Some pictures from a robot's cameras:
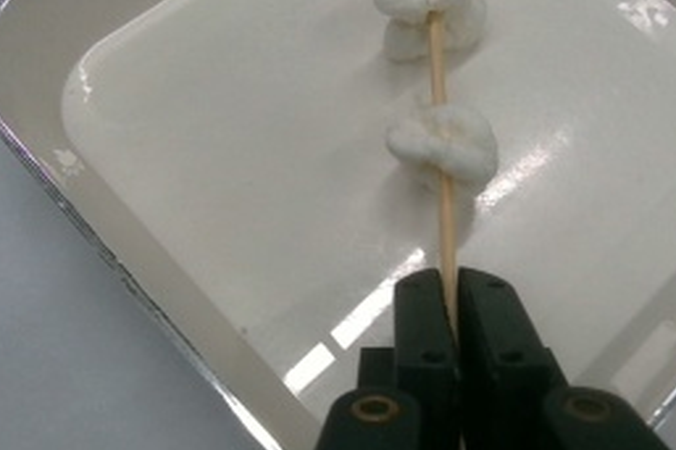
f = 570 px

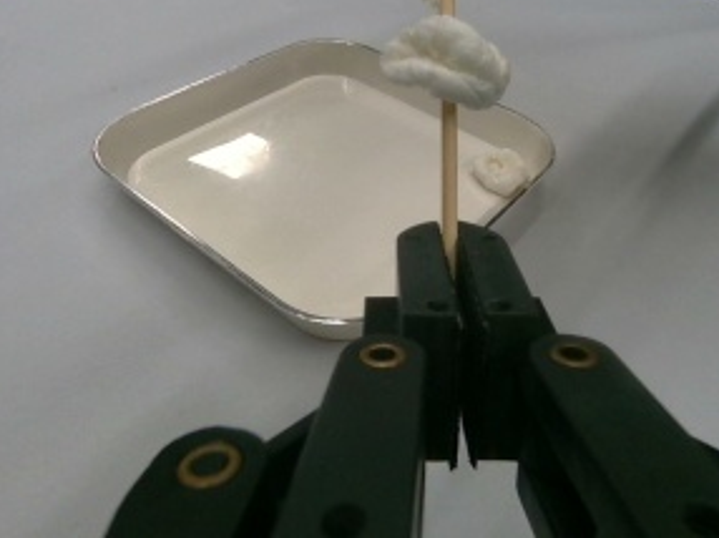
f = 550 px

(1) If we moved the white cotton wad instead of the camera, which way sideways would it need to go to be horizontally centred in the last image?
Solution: left
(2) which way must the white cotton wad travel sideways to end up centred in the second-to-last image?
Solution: left
